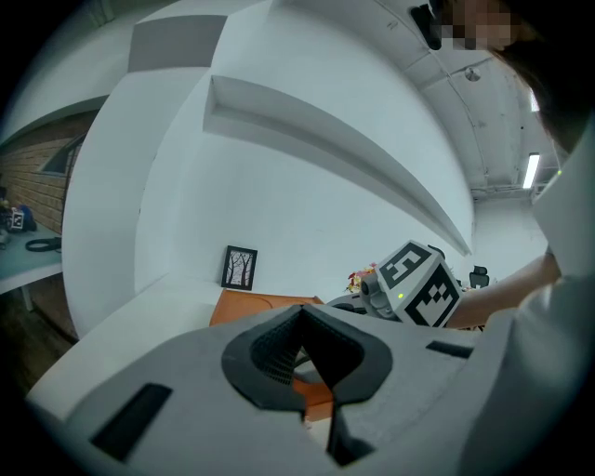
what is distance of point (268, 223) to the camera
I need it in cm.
About 53.6cm.
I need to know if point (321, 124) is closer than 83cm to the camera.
yes
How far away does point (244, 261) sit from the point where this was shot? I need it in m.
It's 0.496m away.
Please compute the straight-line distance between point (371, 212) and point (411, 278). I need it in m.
Looks like 0.735m.
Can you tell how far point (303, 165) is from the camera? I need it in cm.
Its depth is about 57.8cm.
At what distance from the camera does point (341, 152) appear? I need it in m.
It's about 0.649m away.
